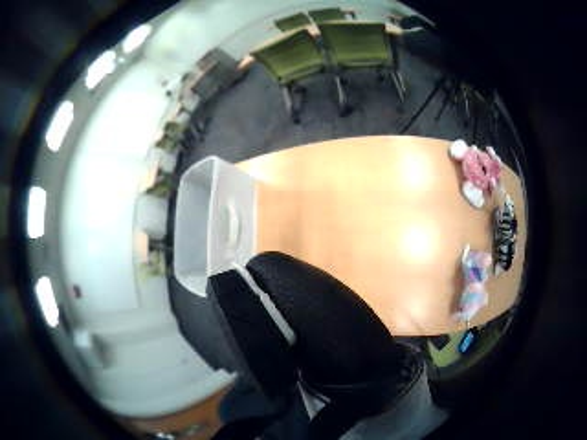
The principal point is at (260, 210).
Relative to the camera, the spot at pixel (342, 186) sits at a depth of 13 in.
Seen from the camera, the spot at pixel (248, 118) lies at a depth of 60 in.
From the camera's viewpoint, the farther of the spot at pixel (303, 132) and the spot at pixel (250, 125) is the spot at pixel (250, 125).
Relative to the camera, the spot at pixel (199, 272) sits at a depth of 18 in.
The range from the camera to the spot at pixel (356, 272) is 11 in.
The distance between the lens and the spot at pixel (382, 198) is 10 in.
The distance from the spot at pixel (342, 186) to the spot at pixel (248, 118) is 64 in.
